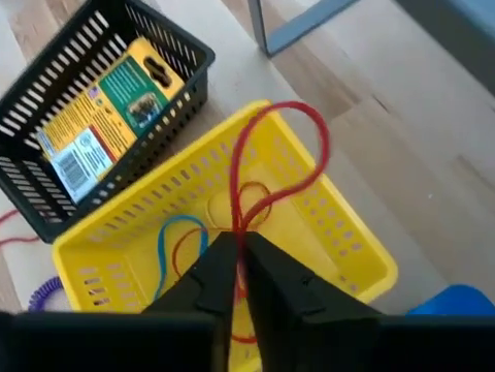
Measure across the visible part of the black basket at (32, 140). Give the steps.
Real size: about 15.6 cm
Edge pixels: (14, 205), (171, 21)
Size in pixels = sqrt((171 - 14)^2 + (205 - 21)^2) = 242 px
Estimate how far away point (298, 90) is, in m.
0.241
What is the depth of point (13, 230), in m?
0.276
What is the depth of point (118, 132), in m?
0.242
